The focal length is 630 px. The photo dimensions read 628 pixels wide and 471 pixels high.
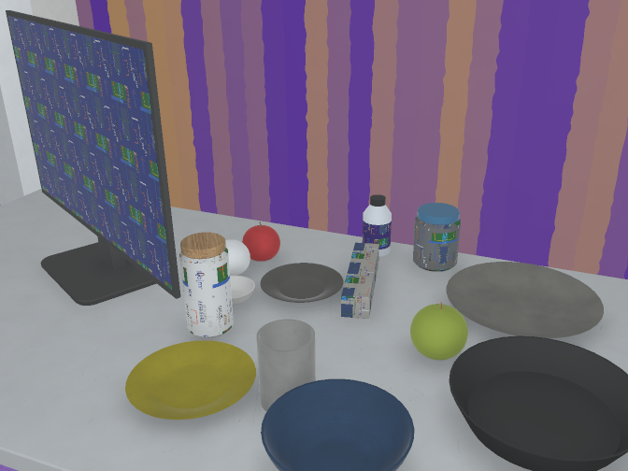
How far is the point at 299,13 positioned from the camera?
1.390 meters

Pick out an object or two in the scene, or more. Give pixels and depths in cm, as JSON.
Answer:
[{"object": "pan", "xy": [563, 405], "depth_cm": 80.4}, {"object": "bottle", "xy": [378, 224], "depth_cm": 118.7}, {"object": "jar", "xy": [436, 236], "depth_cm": 112.0}]

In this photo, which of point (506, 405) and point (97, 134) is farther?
point (97, 134)

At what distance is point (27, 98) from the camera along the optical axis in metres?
1.247

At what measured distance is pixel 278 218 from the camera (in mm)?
1622

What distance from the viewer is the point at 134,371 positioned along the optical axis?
0.864 m

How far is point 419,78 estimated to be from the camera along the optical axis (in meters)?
1.341

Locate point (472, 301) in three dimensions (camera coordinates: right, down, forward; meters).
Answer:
(0.266, 0.110, 1.042)

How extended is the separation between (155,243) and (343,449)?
1.351ft

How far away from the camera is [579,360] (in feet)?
2.774

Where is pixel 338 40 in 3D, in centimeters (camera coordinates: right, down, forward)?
(5.5, -42.9, 137.9)

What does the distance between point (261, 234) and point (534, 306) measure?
1.637ft

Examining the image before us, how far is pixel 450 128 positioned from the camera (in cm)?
135.6

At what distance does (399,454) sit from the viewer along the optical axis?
0.696 m

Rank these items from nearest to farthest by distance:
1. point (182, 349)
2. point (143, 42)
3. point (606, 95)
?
point (143, 42) < point (182, 349) < point (606, 95)

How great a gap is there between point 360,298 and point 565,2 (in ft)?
2.304

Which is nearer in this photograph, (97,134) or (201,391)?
(201,391)

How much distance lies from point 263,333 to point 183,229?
59.2cm
